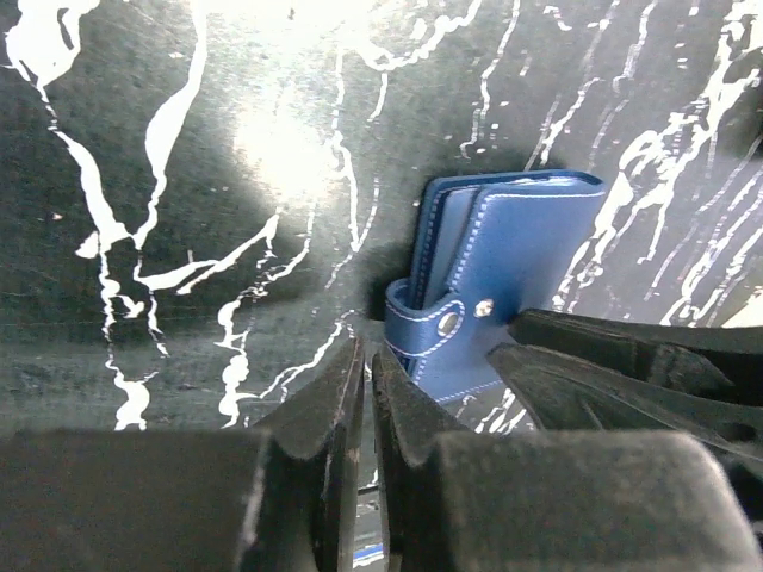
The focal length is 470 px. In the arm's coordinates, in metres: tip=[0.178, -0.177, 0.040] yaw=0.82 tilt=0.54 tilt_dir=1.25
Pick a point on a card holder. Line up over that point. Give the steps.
Card holder: at (498, 237)
Spot straight below the gripper: (331, 300)
Gap right in the image ≈ 0.057 m
Gap up in the image ≈ 0.021 m
Image right, in the arm's axes = (cos(yaw), sin(yaw)) = (cos(0.82), sin(0.82)) = (0.682, 0.731)
Image up, in the arm's axes = (-sin(yaw), cos(yaw)) = (-0.731, 0.682)
Move = gap right × image right + gap up × image up = 0.057 × (0.682, 0.731) + 0.021 × (-0.731, 0.682) = (0.024, 0.056) m
New position = tip + move = (0.178, -0.177) + (0.024, 0.056) = (0.202, -0.121) m
Distance to move = √(0.024² + 0.056²) = 0.061 m
Lined up already (within 0.02 m)? 0.061 ≥ 0.02, so no
